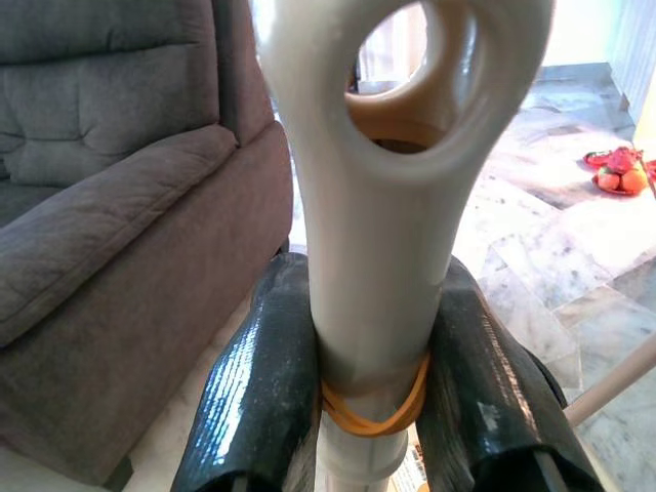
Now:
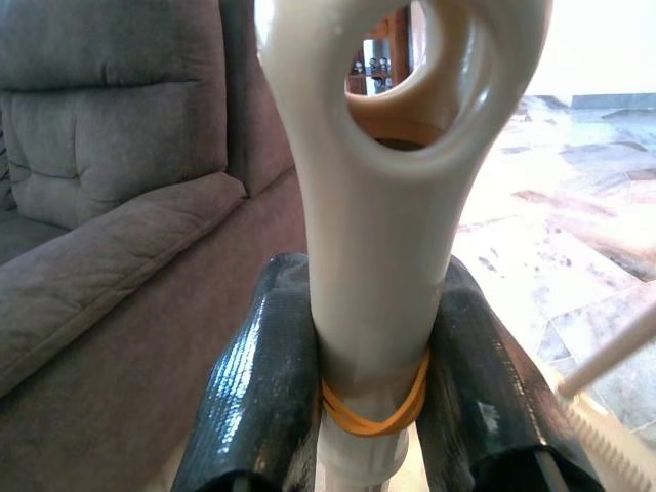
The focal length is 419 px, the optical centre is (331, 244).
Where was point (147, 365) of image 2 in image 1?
[175, 278]
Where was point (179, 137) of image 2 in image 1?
[181, 93]
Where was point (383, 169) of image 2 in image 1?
moved
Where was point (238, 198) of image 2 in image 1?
[232, 145]
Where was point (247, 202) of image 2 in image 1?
[239, 150]
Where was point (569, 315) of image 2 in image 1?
[505, 238]
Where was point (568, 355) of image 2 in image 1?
[505, 266]
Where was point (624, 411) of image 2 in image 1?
[548, 299]
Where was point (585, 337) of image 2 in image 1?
[518, 253]
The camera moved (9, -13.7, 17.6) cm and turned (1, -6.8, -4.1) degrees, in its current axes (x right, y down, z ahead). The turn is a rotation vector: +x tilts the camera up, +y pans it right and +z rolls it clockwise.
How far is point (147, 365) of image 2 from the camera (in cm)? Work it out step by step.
Match in image 1: (175, 278)
Lens distortion: small
With the camera's turn undone = (175, 278) rotated by (-1, 6.8, 4.1) degrees = (227, 275)
Disparity in y = 275 - 365 = -90 px
Pixels from centre = 275 - 244 = 31 px
Depth = (focal length * move down - pixels from centre * move ahead) / disparity = (419 * (-13.7) - 31 * 17.6) / (-90) = (-5740.3 - 545.6) / (-90) = -6285.9 / (-90) = 69.8 cm
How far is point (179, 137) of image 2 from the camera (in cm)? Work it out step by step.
Match in image 1: (181, 93)
Lens distortion: small
With the camera's turn undone = (181, 93) rotated by (-1, 6.8, 4.1) degrees = (246, 98)
Disparity in x = 246 - 179 = 67 px
Pixels from centre = 246 - 331 = -85 px
Depth = (focal length * move right - pixels from centre * move ahead) / disparity = (419 * 9 - (-85) * 17.6) / 67 = (3771 - (-1496)) / 67 = 5267 / 67 = 78.6 cm
